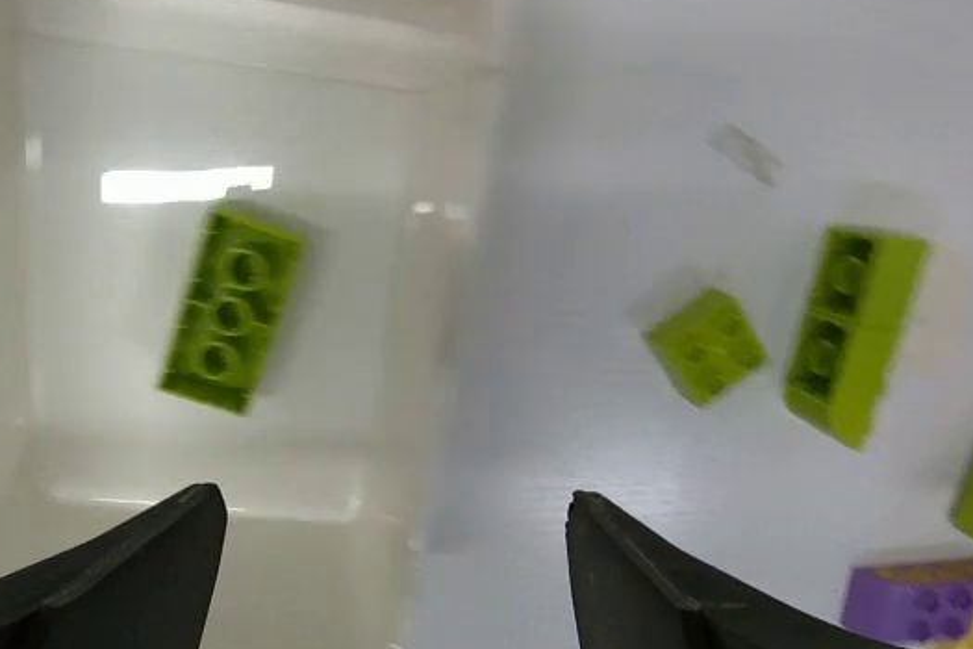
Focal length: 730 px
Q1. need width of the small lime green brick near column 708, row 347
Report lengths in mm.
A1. Around 33 millimeters.

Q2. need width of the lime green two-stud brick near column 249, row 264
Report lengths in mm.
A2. Around 31 millimeters.

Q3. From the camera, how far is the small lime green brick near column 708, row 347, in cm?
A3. Around 26.7 centimeters.

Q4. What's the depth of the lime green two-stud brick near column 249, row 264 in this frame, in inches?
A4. Around 9.3 inches.

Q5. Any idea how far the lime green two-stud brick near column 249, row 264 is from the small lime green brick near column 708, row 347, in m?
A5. Around 0.166 meters.

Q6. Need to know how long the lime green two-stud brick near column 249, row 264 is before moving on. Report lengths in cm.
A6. Around 6.4 centimeters.

